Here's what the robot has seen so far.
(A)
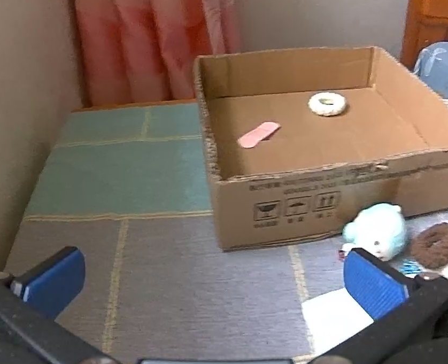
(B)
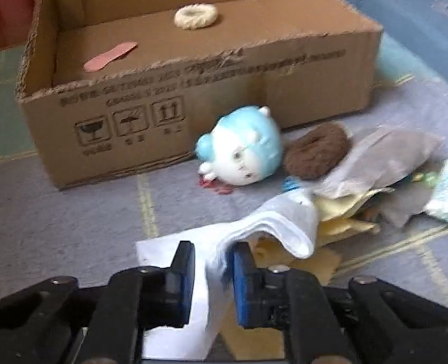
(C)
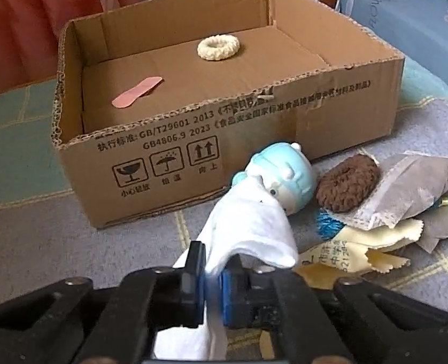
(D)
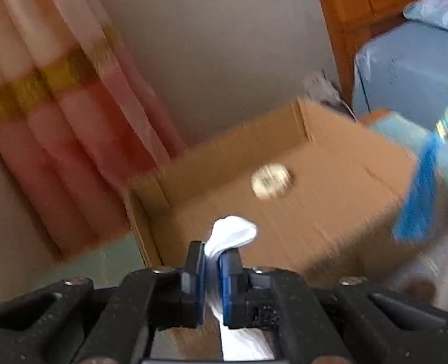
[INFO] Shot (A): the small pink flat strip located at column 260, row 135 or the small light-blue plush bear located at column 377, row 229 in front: The small light-blue plush bear
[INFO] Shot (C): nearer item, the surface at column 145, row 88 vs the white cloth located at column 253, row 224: The white cloth located at column 253, row 224
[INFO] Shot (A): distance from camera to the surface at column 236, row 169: 38.2 cm
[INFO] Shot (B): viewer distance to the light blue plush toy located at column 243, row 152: 23.1 cm
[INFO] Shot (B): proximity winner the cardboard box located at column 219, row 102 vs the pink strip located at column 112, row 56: The cardboard box
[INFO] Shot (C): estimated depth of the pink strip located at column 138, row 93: 36.0 cm
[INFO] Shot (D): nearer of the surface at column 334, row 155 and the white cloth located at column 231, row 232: The white cloth located at column 231, row 232
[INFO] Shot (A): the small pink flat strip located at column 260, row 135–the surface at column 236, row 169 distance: 6.5 cm
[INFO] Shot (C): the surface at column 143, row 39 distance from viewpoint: 43.2 cm
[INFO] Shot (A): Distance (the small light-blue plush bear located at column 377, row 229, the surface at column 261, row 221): 9.1 cm
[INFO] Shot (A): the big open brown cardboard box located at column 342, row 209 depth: 31.7 cm
